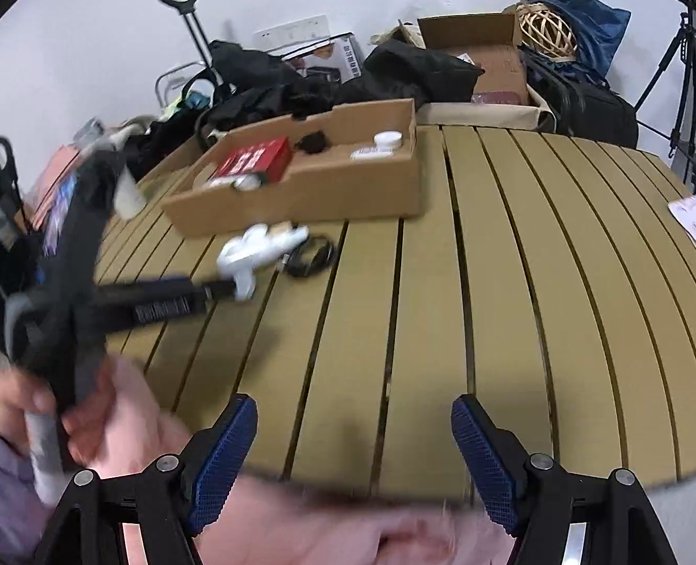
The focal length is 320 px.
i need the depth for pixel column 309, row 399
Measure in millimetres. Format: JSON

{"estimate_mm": 217}

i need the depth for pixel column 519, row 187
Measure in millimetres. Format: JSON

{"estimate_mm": 335}

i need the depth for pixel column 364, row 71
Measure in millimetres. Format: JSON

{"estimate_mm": 501}

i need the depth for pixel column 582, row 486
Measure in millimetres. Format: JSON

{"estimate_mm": 55}

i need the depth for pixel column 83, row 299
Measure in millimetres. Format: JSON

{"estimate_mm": 124}

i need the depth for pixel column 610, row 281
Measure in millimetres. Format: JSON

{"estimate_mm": 224}

